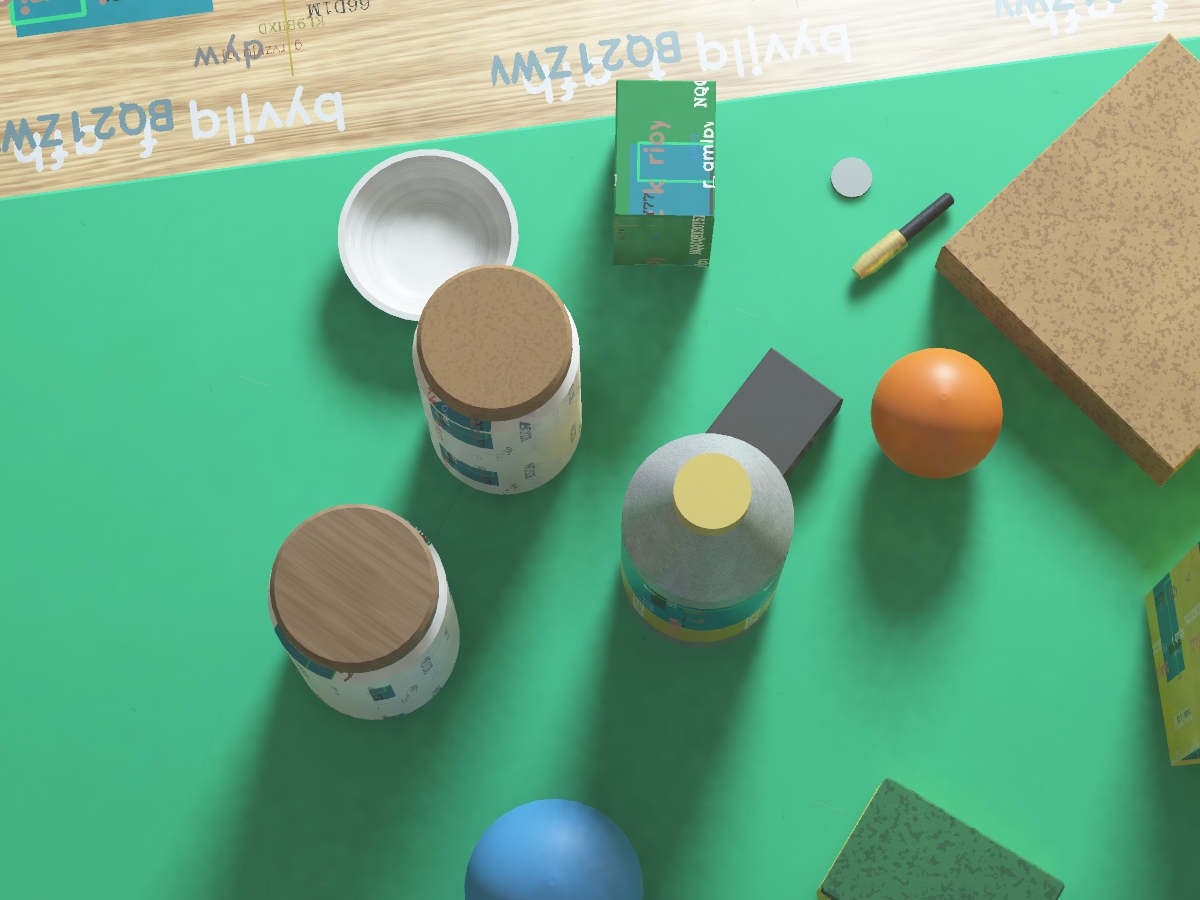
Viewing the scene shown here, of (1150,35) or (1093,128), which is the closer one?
(1093,128)

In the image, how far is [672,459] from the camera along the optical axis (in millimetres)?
1150

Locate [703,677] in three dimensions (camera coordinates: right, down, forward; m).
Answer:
(0.045, 0.099, 1.253)

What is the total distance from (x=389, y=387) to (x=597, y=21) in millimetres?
832

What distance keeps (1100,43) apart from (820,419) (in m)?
0.89

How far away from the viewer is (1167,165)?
50.15 inches

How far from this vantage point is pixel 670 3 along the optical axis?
2.07 meters

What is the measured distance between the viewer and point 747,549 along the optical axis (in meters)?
1.14

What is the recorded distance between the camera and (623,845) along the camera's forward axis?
1183 mm

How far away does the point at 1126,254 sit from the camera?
4.148ft

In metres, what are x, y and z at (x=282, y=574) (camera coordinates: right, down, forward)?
(-0.125, 0.049, 1.135)

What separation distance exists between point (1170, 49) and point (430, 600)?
427 millimetres

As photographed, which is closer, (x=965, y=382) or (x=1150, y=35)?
(x=965, y=382)

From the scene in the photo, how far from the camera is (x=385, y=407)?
128.2cm

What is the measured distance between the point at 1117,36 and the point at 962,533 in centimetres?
88.3

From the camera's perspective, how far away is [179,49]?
205.9cm
